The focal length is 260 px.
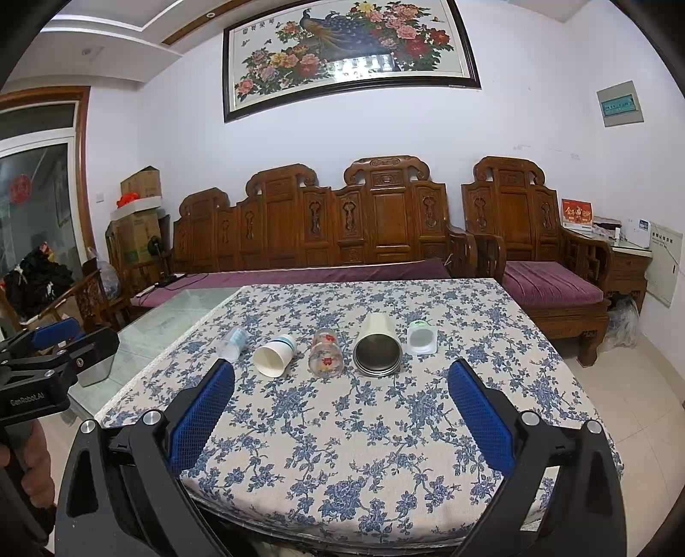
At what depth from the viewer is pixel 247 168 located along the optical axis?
66.02 inches

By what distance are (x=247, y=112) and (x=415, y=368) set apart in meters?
1.954

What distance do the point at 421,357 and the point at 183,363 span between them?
0.558 m

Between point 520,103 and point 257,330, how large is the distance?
201.3 centimetres

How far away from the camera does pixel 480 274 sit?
1.078 metres

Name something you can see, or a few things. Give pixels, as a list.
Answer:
- clear cup (233,342)

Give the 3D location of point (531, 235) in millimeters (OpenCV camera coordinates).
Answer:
(1188, -338, 1312)

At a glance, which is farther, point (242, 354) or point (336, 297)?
point (336, 297)

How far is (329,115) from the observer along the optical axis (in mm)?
1446

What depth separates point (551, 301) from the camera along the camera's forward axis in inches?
33.54

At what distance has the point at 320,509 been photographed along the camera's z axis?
237 millimetres

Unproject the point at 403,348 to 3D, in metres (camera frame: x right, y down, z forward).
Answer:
(0.135, 0.128, 0.551)

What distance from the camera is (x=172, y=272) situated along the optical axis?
6.419 ft

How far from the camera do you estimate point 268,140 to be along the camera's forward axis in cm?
157.8

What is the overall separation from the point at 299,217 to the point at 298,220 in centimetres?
2.0

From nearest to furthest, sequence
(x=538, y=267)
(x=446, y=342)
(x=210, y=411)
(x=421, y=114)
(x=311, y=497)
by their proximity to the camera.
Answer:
1. (x=210, y=411)
2. (x=311, y=497)
3. (x=446, y=342)
4. (x=538, y=267)
5. (x=421, y=114)

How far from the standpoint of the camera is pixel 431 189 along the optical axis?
4.724 feet

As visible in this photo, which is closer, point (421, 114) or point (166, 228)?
point (421, 114)
